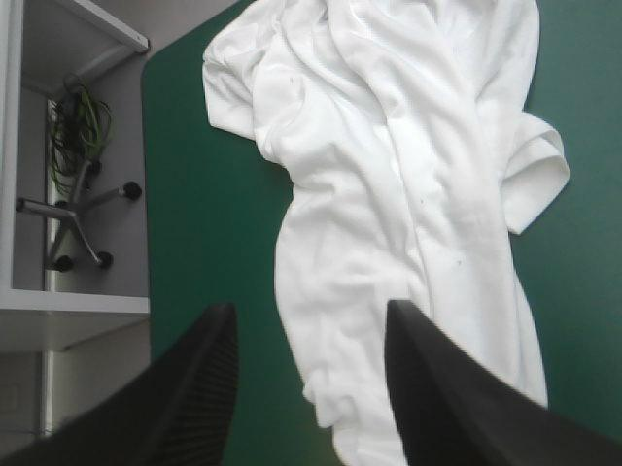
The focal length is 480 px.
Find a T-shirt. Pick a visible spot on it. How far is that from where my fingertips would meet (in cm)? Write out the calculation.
Where the fingertips would meet: at (313, 335), depth ≈ 12.0 cm
T-shirt: at (409, 176), depth ≈ 39.1 cm
Forward = object depth − fingertip depth = 39.1 − 12.0 = 27.1 cm
Right of the fingertips ≈ 8.2 cm
Down from the fingertips ≈ -5.9 cm
Straight-line distance = √(forward² + right² + down²) = √(27.1² + 8.2² + (-5.9)²) = 28.9 cm
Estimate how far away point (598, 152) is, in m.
0.338
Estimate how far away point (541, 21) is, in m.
0.380
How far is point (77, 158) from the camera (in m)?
2.154
